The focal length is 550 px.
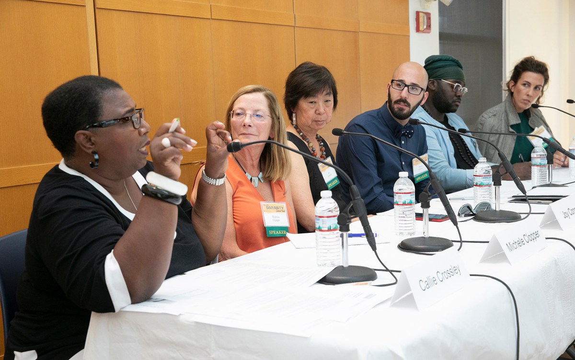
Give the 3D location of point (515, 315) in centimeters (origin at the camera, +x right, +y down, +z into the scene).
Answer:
(54, 32, 129)

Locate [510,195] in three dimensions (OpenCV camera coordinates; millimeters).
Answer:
(1110, 75, 2729)

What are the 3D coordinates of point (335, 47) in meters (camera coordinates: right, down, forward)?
(0.37, -1.02, 4.21)

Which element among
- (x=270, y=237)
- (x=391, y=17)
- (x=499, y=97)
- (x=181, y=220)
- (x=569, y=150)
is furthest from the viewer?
(x=499, y=97)

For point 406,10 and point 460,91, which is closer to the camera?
point 460,91

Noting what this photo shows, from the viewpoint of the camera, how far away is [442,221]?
2.11 m

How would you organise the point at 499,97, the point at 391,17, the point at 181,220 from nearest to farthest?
the point at 181,220, the point at 391,17, the point at 499,97

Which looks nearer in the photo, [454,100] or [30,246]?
[30,246]

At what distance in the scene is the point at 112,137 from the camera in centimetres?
137

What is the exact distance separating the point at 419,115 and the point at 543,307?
2.34 meters

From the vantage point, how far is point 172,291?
4.49ft

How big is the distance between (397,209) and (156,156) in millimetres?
982

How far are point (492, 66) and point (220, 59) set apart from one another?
13.3 ft

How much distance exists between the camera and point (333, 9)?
13.8 feet

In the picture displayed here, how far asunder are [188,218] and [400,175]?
0.74m

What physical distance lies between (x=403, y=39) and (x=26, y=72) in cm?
334

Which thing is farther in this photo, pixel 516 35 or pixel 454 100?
pixel 516 35

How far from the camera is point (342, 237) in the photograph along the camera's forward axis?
1.37m

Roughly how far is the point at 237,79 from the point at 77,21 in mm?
1078

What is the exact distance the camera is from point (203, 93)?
3299 mm

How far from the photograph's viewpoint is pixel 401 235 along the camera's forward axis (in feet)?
6.29

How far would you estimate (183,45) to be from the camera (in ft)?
10.4

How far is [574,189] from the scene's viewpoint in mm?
2787
